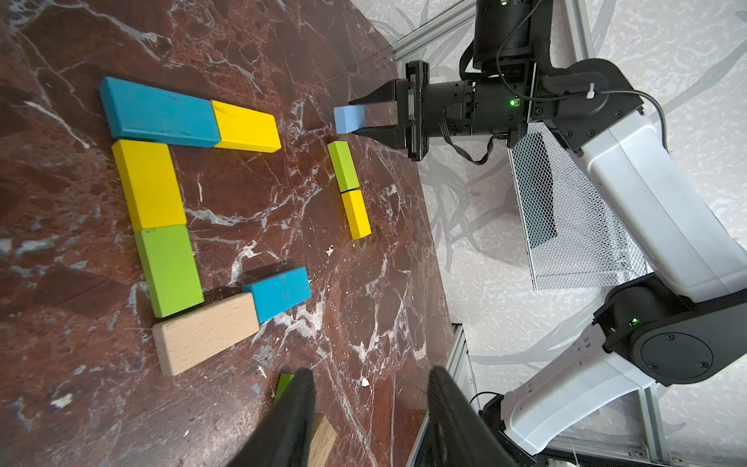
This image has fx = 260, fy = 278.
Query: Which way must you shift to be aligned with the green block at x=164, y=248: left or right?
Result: left
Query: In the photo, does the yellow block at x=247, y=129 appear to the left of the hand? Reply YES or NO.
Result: YES
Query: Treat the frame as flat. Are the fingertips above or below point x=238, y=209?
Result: below
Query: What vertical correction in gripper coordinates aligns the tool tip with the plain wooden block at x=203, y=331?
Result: 4 cm down
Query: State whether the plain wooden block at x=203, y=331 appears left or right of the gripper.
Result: left
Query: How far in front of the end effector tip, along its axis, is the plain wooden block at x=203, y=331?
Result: roughly 6 cm
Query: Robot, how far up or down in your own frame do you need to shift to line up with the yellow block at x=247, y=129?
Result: 6 cm up
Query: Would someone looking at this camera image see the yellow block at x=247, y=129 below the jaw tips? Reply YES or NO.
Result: NO
